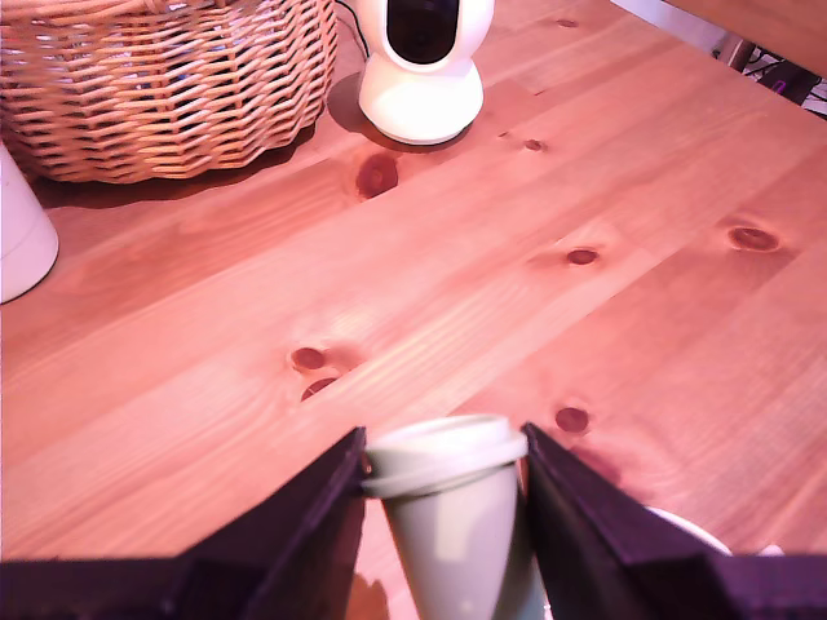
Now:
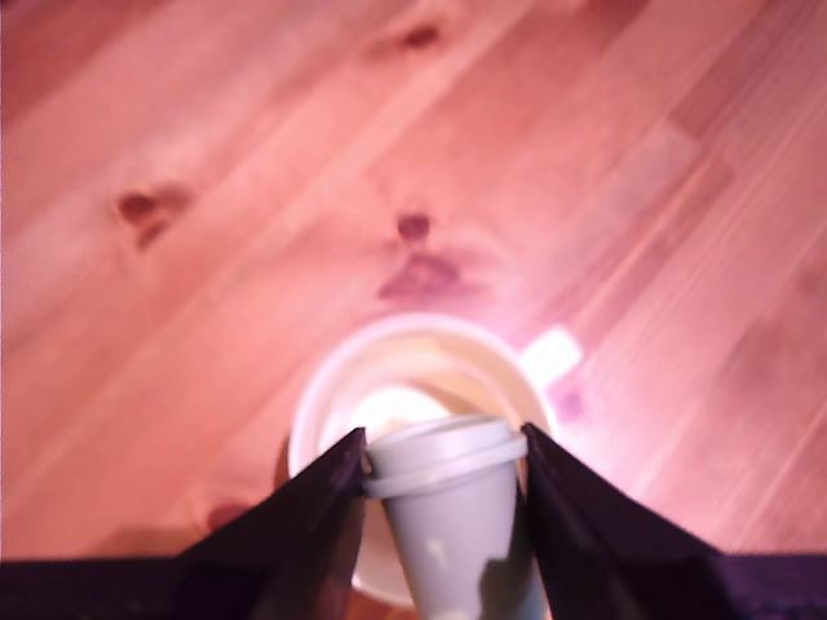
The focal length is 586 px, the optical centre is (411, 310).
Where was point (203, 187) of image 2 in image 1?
[372, 352]
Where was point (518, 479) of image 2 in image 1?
moved
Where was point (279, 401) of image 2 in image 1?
hidden
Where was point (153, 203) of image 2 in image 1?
[324, 359]
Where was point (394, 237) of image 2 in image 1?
[552, 427]
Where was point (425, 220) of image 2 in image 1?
[584, 416]
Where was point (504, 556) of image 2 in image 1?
moved
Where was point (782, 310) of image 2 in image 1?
out of view
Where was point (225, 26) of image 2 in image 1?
[410, 225]
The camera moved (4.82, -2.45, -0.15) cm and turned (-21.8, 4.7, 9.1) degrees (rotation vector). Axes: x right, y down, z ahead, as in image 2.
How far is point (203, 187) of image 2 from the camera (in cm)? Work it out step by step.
In image 1: (372, 352)
Lens distortion: small
Without the rotation = (372, 352) rotated by (21.8, -4.7, -9.1) degrees = (309, 133)
Parallax in x = 309 − 203 = 106 px
Pixels from centre = 309 − 411 = -102 px
Depth = (focal length × move right − pixels from centre × move ahead) ÷ parallax = (586 × 4.82 − (-102) × (-0.15)) ÷ 106 = (2824.52 − 15.3) ÷ 106 = 2809.22 ÷ 106 = 26.5 cm
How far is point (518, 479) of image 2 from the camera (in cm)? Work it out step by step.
In image 1: it moved, so can't triangulate
Depth ≈ 11.8 cm
